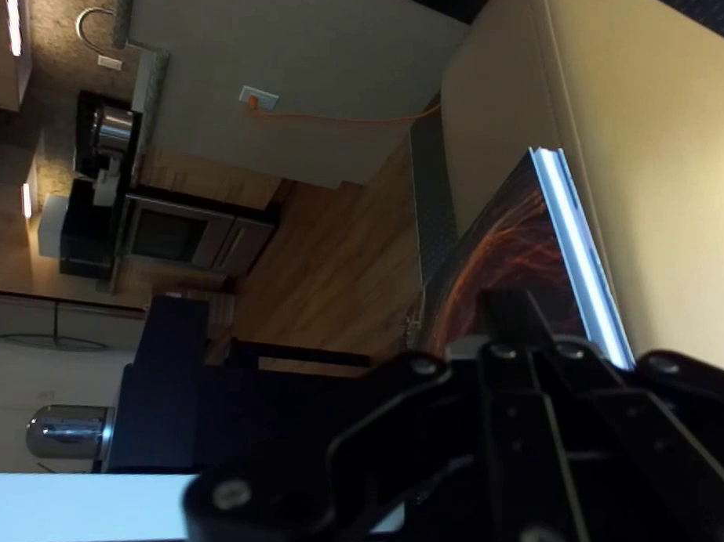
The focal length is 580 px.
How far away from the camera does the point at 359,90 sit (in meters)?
1.838

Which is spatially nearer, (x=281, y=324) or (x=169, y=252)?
(x=281, y=324)

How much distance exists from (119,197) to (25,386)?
1.823 meters

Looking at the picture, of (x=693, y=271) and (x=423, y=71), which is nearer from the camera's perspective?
(x=693, y=271)

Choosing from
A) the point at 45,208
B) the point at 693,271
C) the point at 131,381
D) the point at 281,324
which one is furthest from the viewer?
the point at 45,208

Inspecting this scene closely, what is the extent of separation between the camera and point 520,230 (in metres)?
0.237

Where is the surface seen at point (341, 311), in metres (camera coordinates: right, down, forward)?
(-0.080, 0.164, 2.348)

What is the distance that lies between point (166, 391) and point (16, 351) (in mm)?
3606

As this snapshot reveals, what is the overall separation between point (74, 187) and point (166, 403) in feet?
8.921

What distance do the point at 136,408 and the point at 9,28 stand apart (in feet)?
6.536

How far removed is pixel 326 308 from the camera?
2507mm

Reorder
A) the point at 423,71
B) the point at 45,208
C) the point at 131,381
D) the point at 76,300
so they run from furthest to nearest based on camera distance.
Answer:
1. the point at 76,300
2. the point at 45,208
3. the point at 423,71
4. the point at 131,381

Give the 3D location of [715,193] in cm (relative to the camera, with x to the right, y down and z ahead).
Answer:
(16.8, -3.7, 26.2)

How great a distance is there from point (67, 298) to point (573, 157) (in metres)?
4.586

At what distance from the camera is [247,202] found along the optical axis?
3423mm

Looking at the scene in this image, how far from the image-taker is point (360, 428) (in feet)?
0.330

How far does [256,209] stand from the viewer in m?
3.484

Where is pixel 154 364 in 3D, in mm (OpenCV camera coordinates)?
(-481, 220, 1384)

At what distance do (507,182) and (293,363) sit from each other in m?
1.751

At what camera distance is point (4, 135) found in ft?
11.021

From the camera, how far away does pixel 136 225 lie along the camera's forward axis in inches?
136.54

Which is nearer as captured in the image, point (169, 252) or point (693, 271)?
point (693, 271)

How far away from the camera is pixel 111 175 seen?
3317 millimetres
